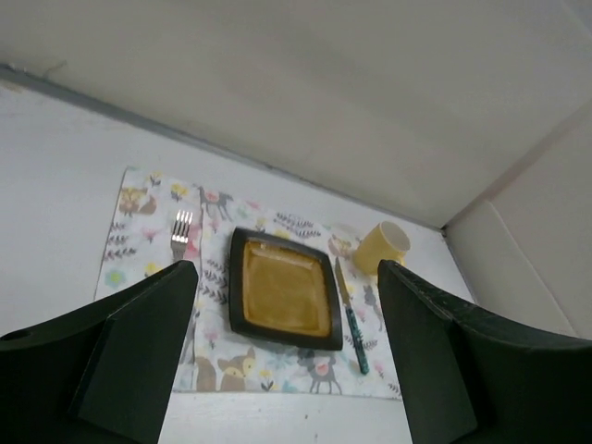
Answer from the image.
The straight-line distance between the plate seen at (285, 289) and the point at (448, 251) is 61.6 centimeters.
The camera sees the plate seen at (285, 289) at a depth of 60.2 centimeters.
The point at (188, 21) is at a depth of 57.1 centimeters.
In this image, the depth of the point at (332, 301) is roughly 62.4 centimeters.
